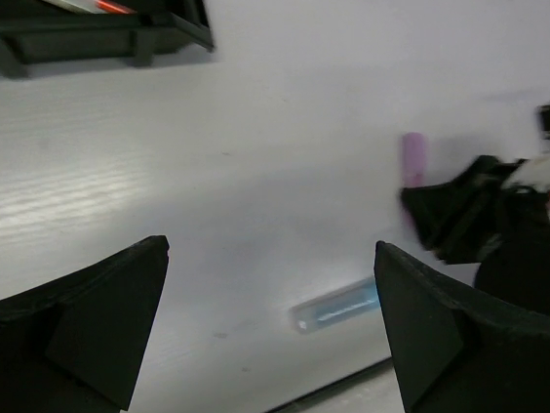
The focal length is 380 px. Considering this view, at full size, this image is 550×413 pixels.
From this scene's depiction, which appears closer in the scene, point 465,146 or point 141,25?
point 141,25

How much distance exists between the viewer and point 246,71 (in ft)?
1.151

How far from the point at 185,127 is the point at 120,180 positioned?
70mm

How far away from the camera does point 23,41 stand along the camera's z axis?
0.790ft

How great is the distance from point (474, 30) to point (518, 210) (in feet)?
0.925

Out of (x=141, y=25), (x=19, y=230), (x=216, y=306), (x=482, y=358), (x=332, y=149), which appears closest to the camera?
(x=482, y=358)

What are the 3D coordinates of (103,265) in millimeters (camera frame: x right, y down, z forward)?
(-50, 17, 112)

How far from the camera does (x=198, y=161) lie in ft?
1.098

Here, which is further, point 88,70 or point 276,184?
point 276,184

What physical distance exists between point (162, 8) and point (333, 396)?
390mm

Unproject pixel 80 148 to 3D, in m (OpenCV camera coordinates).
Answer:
(-0.153, -0.045, 0.302)

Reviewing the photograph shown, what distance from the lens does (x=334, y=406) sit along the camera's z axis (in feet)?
1.228

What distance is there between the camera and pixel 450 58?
1.436ft

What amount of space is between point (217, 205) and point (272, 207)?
5.2 cm

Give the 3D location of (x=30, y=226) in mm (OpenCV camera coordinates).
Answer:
(-183, 15, 289)

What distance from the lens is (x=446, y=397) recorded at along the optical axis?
0.269ft

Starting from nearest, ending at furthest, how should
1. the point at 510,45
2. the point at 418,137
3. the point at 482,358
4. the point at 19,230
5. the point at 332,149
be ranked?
the point at 482,358 < the point at 19,230 < the point at 332,149 < the point at 418,137 < the point at 510,45

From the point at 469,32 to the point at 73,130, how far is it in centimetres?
44.4

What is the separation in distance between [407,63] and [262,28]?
0.550 ft

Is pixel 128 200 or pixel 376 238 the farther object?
pixel 376 238

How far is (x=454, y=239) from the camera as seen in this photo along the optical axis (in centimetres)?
31.2

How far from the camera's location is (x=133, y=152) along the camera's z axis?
0.316 meters

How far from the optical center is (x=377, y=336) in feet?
1.307
